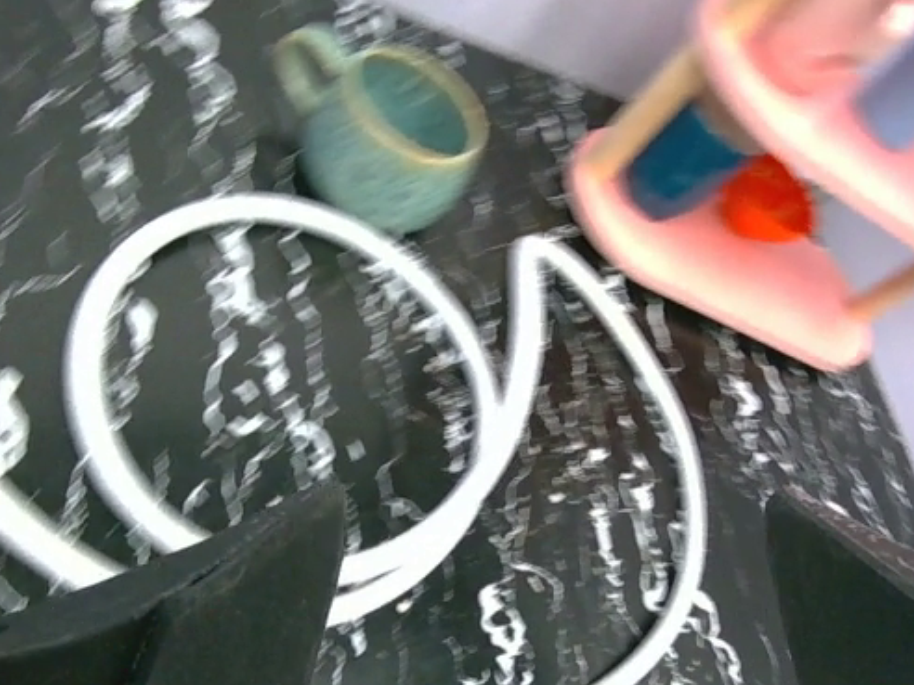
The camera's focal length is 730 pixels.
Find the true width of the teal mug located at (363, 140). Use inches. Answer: approx. 5.6 inches
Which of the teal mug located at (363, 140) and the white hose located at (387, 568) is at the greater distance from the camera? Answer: the teal mug
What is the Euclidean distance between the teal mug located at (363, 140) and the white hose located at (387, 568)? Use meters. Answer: approx. 0.256 meters
